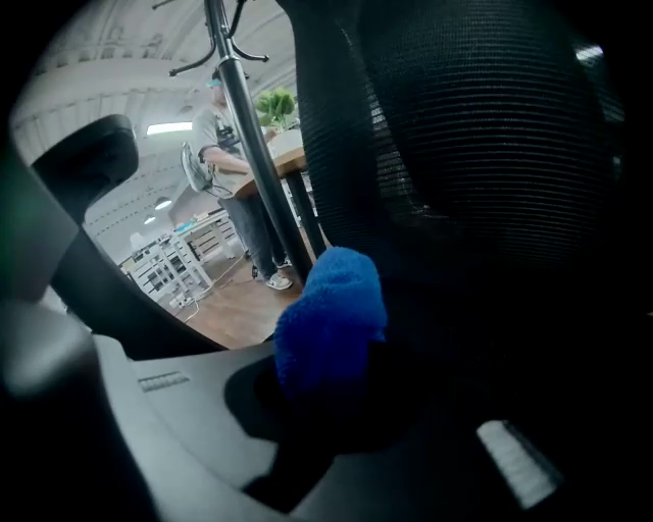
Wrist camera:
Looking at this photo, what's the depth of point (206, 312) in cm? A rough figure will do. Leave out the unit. 114
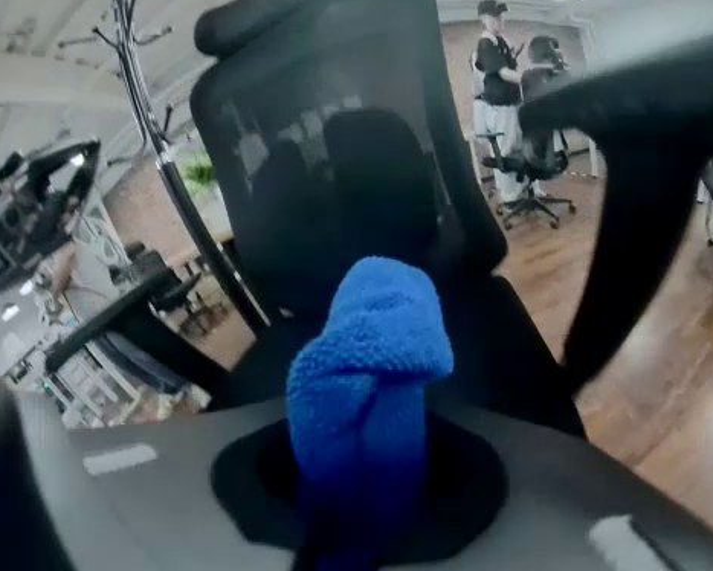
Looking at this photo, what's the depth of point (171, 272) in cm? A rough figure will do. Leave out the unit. 210
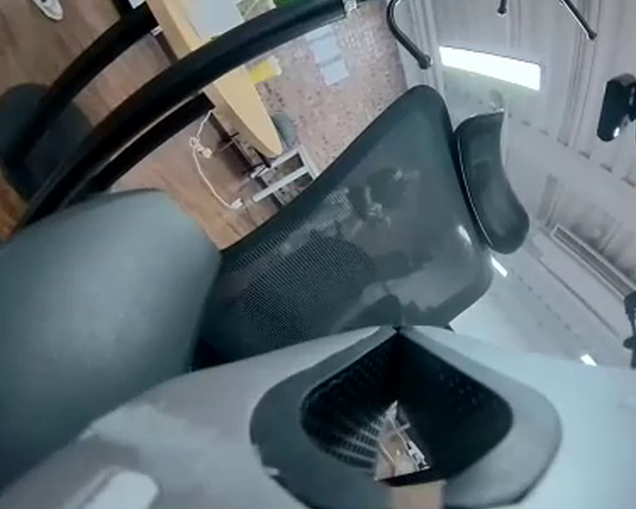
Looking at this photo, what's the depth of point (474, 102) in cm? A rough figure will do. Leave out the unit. 202
